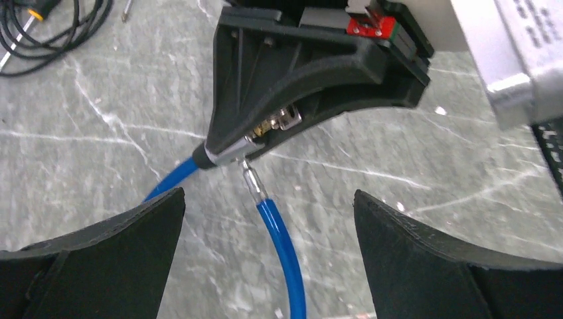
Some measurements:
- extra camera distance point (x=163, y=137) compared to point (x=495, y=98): 232 mm
